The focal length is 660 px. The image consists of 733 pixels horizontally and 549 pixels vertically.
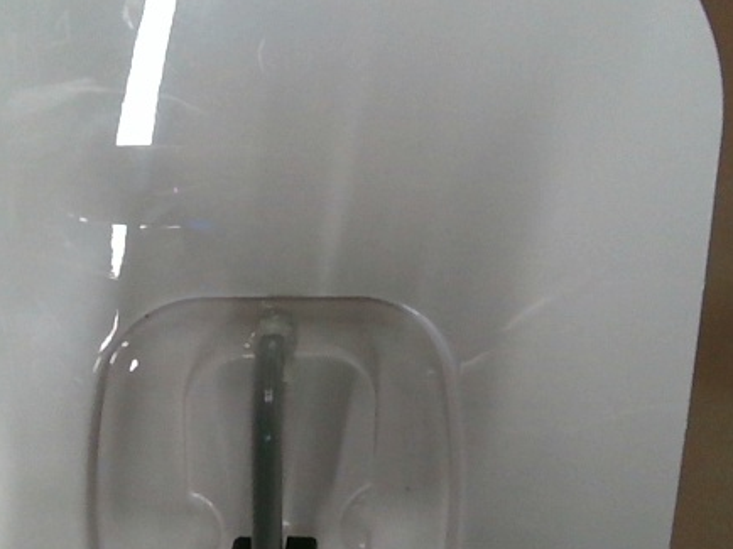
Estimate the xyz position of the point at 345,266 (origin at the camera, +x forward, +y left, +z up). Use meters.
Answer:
(0.182, 0.006, 0.002)

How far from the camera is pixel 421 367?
0.615 feet

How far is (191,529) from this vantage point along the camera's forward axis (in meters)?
0.17

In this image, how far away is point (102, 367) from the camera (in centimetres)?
17.4

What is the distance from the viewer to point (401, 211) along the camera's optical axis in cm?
18.2

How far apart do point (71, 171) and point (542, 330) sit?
137 millimetres

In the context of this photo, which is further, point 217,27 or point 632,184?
point 632,184

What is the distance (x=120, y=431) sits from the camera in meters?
0.17

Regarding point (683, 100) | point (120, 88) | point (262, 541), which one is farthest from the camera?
point (683, 100)

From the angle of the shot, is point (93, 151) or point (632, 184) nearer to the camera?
point (93, 151)

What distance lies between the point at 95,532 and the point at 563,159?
168mm

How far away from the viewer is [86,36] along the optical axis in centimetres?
16.2

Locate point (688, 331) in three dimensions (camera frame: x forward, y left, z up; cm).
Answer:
(19.5, -9.2, -1.7)

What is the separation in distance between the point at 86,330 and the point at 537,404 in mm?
130

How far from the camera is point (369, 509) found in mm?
184

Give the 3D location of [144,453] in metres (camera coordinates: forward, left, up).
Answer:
(0.175, 0.062, -0.050)

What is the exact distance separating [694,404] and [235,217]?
54.7 centimetres

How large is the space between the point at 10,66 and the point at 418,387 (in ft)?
0.45

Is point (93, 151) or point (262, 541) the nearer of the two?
point (262, 541)

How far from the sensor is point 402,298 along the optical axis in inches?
7.35

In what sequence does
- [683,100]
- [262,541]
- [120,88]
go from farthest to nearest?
1. [683,100]
2. [120,88]
3. [262,541]

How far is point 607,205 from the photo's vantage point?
19.0cm

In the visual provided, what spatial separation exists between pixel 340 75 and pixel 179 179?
0.164 ft
